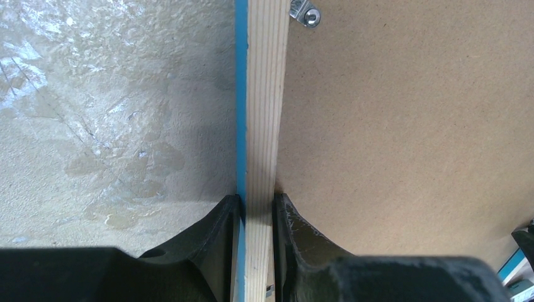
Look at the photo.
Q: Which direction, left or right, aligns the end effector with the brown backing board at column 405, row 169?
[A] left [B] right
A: B
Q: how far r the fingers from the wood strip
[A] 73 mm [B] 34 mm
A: A
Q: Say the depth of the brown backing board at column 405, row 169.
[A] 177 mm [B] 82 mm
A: A
